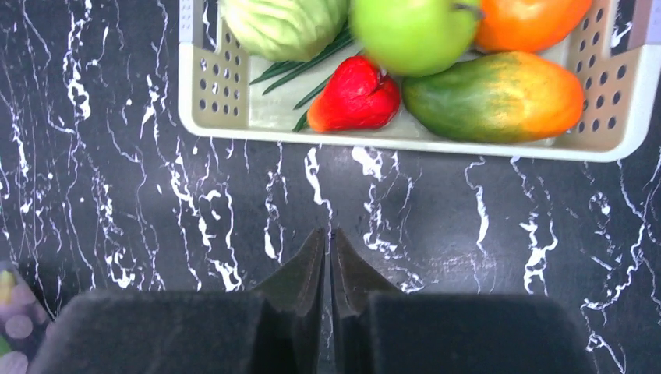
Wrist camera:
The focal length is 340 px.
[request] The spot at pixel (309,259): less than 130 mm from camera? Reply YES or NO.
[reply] YES
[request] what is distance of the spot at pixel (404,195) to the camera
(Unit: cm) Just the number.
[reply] 30.1
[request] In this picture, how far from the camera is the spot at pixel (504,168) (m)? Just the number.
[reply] 0.282
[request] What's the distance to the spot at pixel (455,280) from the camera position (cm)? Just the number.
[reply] 30.0
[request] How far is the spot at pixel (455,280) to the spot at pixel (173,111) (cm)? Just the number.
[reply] 31.6
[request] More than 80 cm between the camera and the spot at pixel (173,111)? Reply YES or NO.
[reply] NO
